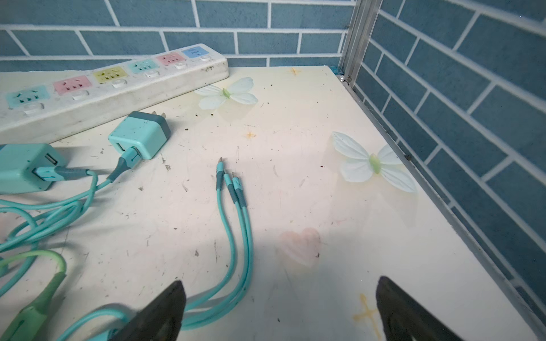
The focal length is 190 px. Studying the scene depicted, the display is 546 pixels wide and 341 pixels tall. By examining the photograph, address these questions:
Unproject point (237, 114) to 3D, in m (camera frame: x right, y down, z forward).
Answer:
(-0.059, -0.086, 0.280)

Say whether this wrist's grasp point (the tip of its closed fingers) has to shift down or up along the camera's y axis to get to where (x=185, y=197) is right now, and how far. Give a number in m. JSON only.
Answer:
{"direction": "up", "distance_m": 0.033}

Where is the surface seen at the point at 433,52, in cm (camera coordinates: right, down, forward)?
(21.6, -16.4, 26.8)

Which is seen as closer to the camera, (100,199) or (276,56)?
(100,199)

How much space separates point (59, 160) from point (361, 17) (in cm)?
51.0

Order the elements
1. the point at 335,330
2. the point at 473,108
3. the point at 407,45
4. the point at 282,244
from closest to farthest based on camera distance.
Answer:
1. the point at 335,330
2. the point at 282,244
3. the point at 473,108
4. the point at 407,45

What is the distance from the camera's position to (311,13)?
36.0 centimetres

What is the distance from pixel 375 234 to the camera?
0.599 feet

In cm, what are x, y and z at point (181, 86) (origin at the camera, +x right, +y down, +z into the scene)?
(-14.8, -13.1, 29.5)

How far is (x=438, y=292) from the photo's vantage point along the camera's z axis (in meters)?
0.16

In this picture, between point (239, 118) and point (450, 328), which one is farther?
point (239, 118)

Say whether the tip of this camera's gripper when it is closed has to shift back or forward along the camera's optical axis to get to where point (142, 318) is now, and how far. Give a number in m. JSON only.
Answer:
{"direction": "back", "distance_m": 0.025}

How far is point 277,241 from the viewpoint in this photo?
171 millimetres

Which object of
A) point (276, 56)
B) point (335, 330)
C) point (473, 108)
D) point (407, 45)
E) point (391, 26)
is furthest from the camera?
point (276, 56)

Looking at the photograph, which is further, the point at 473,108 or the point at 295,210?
the point at 473,108

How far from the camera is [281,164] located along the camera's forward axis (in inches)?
8.94

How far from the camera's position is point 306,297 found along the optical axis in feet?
0.48

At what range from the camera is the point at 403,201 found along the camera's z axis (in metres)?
0.21

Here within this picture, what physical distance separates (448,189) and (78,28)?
0.61 meters

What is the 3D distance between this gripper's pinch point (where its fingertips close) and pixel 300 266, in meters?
0.07

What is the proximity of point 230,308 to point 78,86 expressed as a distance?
312 millimetres

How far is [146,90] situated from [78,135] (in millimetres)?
94

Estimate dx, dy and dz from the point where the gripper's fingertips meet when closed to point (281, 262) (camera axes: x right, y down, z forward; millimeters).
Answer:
(4, 15, 67)

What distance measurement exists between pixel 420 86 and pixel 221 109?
0.30 m

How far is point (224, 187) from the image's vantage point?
201mm

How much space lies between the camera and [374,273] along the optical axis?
0.16 meters

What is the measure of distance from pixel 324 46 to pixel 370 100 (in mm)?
144
